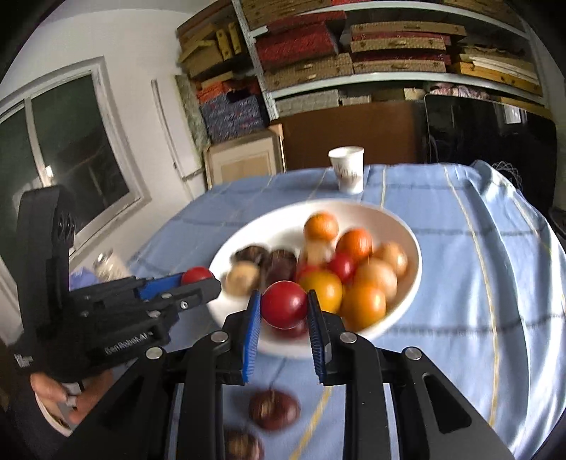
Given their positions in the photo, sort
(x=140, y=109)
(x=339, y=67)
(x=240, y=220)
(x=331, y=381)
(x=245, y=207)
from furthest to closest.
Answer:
(x=140, y=109) → (x=339, y=67) → (x=245, y=207) → (x=240, y=220) → (x=331, y=381)

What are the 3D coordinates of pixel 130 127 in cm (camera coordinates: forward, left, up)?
(100.9, 100.0, 73.9)

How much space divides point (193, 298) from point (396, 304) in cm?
16.6

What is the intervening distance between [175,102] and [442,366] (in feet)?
6.034

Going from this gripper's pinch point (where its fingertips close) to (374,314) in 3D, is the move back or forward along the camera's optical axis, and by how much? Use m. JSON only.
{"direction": "forward", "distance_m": 0.021}

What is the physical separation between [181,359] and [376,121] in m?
1.277

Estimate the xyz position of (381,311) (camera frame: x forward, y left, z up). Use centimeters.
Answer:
(15.1, -7.5, -5.4)

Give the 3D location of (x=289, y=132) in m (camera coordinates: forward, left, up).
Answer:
(1.229, -0.030, 0.671)

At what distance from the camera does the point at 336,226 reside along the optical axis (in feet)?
0.941

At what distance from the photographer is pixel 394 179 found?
429mm

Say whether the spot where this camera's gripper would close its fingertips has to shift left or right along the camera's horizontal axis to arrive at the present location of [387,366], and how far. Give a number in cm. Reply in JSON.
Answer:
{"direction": "right", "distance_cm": 3.8}

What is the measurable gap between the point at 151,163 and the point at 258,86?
0.919m

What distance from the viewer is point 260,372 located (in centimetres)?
17.9

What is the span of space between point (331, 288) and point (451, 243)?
215 millimetres

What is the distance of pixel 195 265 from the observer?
35.7 centimetres

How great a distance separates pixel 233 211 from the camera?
0.506m

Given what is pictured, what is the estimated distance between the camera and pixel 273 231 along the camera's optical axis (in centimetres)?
34.7

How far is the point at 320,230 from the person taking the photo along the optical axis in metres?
0.280

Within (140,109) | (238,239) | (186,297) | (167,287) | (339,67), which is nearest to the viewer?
(186,297)

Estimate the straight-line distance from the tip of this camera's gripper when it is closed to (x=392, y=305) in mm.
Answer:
105

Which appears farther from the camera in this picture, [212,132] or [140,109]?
[212,132]

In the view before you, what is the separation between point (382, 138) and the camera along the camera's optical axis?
3.341ft

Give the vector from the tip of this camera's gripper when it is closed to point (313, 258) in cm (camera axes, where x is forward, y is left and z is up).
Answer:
(9.8, -2.9, 1.9)

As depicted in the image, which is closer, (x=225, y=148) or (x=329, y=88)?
(x=329, y=88)

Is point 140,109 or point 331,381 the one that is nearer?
point 331,381

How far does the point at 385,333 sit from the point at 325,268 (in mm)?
89

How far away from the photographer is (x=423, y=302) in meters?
0.189
